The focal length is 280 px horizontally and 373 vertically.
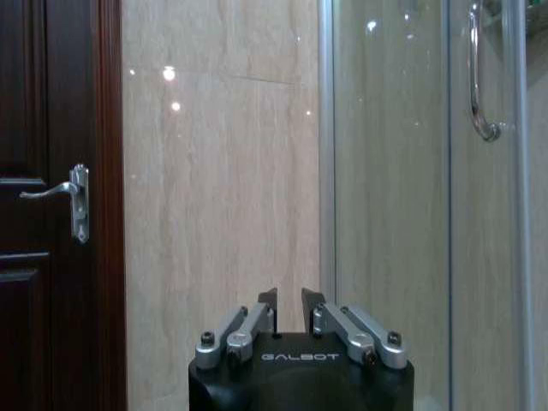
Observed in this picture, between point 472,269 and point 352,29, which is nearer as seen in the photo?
point 472,269

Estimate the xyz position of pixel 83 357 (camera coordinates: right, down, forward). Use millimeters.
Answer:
(-500, 284, 705)

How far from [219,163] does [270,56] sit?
0.863 feet

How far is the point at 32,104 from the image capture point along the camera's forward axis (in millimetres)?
678

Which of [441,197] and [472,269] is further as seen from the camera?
[441,197]

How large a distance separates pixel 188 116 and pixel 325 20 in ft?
1.464

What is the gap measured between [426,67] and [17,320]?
1.028 meters

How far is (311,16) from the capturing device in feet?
2.604

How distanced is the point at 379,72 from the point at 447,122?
25.4cm

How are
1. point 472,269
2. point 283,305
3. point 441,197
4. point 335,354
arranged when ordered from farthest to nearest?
1. point 283,305
2. point 441,197
3. point 472,269
4. point 335,354

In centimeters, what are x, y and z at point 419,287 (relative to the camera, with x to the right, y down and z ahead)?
(27.8, 11.3, 54.0)

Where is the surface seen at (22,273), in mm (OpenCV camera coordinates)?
(-626, 116, 673)

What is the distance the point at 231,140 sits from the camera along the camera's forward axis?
2.371ft

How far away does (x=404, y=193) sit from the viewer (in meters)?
0.587

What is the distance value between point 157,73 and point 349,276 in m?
0.631

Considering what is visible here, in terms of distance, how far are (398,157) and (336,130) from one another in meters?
0.231

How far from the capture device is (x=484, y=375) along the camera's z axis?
410 millimetres

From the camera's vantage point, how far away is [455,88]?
0.479 metres

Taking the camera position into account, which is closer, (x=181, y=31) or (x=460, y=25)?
(x=460, y=25)

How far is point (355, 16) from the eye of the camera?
762mm

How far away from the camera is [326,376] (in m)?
0.110

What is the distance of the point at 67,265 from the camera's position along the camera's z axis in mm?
701

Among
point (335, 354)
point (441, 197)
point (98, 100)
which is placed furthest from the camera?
point (98, 100)
